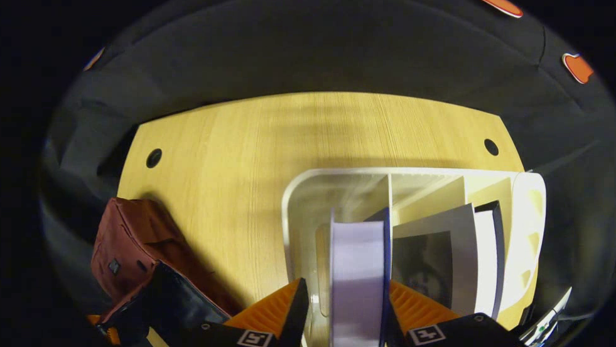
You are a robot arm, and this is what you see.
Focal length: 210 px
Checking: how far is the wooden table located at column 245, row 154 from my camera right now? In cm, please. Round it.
About 36 centimeters
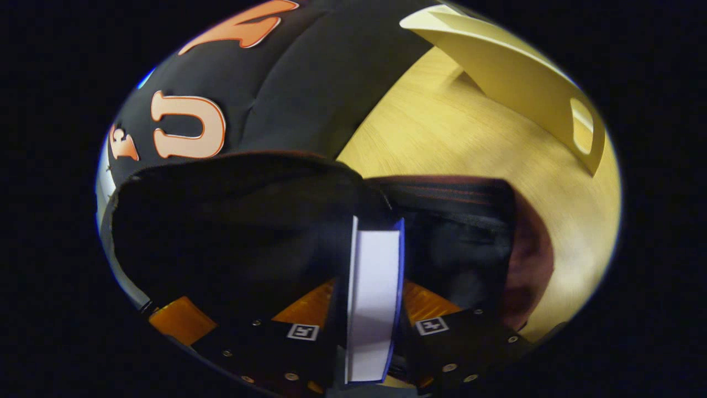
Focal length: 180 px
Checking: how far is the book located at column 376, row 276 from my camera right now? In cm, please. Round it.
About 11 centimeters
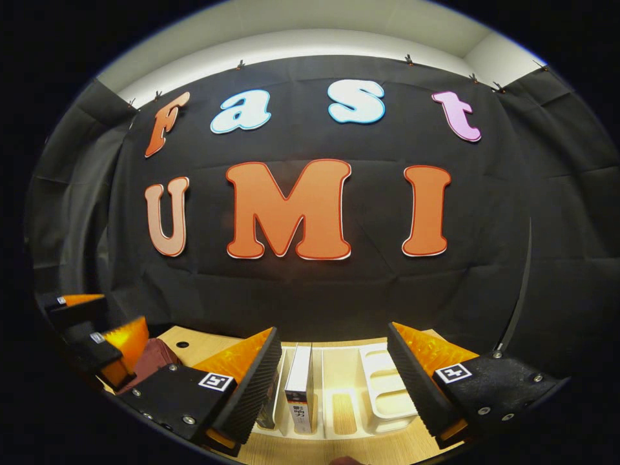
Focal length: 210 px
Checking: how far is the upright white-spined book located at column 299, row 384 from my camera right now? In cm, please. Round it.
About 20 centimeters
